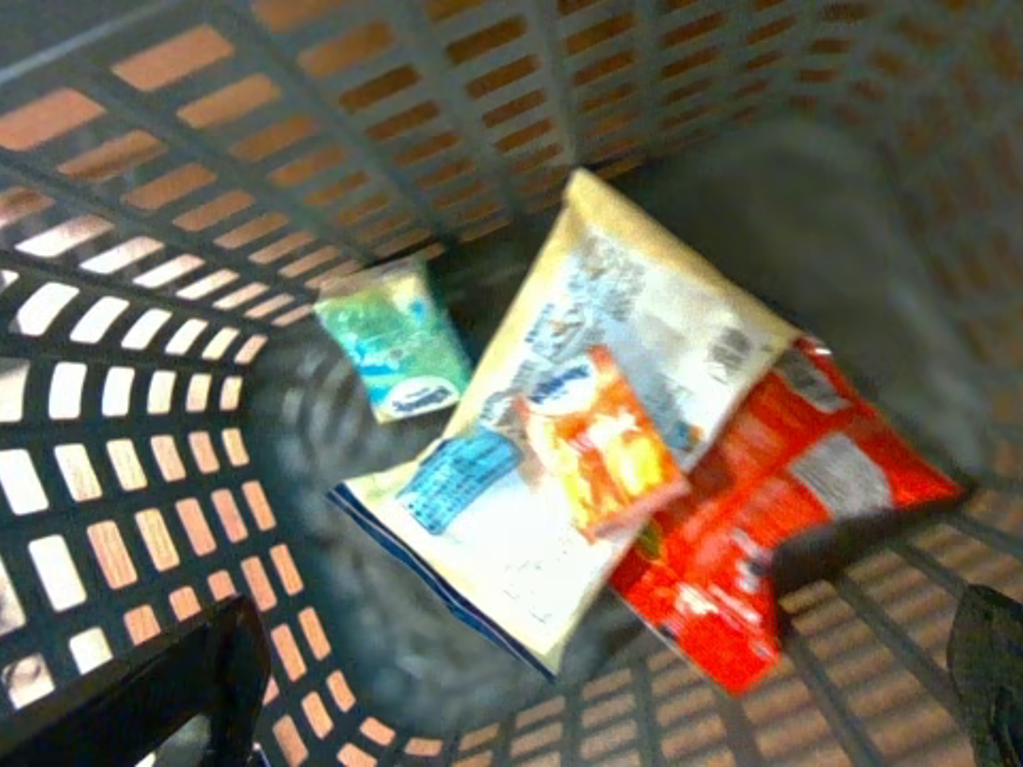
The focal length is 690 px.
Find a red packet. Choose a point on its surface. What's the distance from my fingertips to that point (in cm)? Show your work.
Where the fingertips would meet: at (608, 630), depth ≈ 9.5 cm
Red packet: at (808, 465), depth ≈ 31.0 cm
Ahead = object depth - fingertip depth = 31.0 - 9.5 = 21.5 cm
Right of the fingertips ≈ 8.8 cm
Down from the fingertips ≈ 0.2 cm
Straight-line distance = √(ahead² + right² + down²) = √(21.5² + 8.8² + 0.2²) = 23.2 cm
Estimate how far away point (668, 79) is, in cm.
27.5
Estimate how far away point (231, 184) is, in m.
0.219
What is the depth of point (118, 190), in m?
0.197
